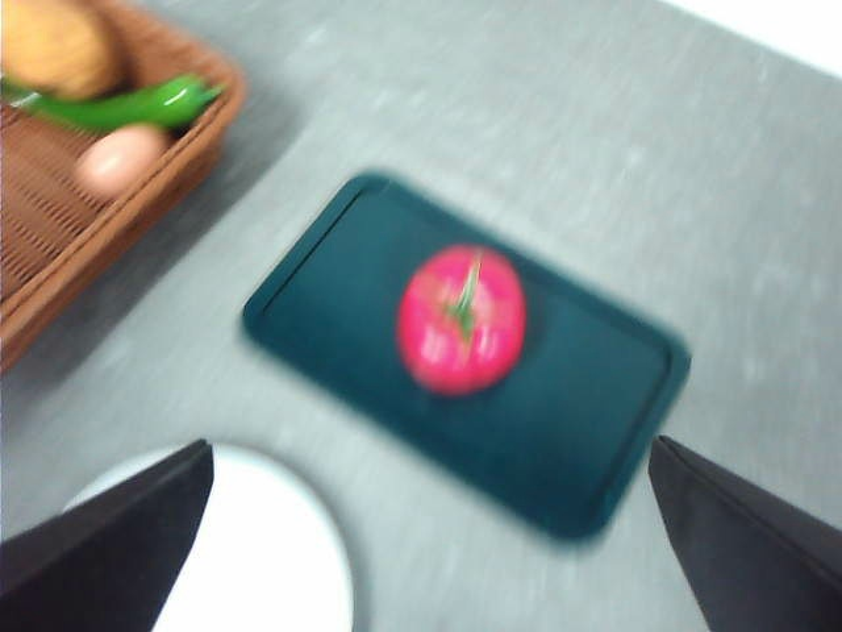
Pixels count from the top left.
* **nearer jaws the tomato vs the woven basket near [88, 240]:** The tomato
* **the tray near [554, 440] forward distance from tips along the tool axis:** 21 cm
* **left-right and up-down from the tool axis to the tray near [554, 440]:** Right 8 cm, then down 13 cm
